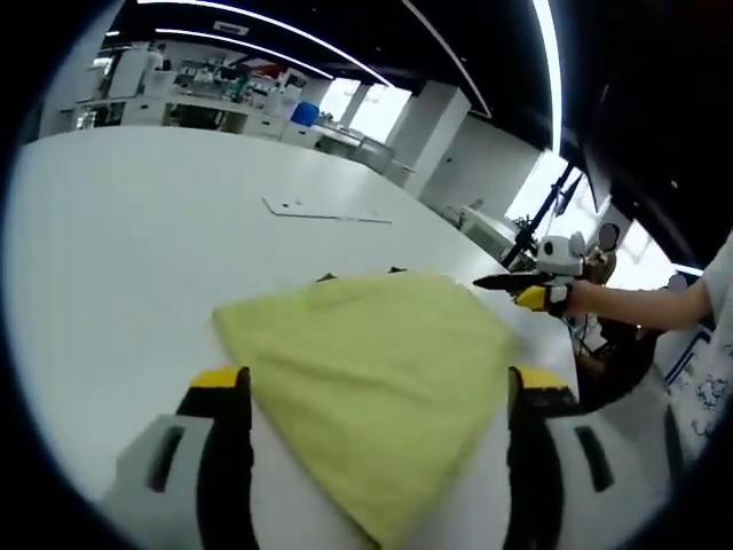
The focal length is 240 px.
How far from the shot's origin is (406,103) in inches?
187.17

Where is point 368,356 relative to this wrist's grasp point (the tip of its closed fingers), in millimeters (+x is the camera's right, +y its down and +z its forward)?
(-5, 25, 73)

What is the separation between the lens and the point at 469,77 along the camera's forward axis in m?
2.80

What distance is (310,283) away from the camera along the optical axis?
0.798 ft

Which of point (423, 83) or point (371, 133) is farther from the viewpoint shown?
point (371, 133)

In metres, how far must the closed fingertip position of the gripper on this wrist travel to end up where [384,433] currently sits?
0.07

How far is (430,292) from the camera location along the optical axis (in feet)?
1.14

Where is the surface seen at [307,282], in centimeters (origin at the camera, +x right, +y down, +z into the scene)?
(-7.3, 1.4, 24.5)

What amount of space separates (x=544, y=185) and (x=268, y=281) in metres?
5.26

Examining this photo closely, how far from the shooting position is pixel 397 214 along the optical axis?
2.087ft

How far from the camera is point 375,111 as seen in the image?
5.26 m

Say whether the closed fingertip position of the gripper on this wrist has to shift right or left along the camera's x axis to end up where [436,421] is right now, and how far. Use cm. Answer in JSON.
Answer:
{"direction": "right", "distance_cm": 5.3}

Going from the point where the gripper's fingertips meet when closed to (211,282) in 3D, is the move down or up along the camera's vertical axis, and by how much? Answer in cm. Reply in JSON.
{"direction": "up", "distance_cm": 3.8}

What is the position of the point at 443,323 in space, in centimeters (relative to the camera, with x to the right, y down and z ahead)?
(8.5, 7.0, 29.6)

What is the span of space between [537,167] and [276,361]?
5.40m

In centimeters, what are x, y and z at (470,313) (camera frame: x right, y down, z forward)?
(14.4, 6.9, 35.0)

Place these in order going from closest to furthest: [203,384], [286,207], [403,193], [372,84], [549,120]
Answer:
[203,384] → [286,207] → [403,193] → [549,120] → [372,84]

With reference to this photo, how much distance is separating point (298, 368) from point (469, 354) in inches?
8.08

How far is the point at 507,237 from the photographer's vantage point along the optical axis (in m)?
2.08

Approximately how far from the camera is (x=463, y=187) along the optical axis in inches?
188.93

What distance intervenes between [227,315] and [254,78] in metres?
6.74

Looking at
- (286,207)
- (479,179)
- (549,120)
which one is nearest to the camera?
(286,207)

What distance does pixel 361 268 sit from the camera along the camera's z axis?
32.1 cm

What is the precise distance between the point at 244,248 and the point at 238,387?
193mm

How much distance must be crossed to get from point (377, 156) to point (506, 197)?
315.5 cm

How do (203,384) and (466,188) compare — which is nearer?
(203,384)
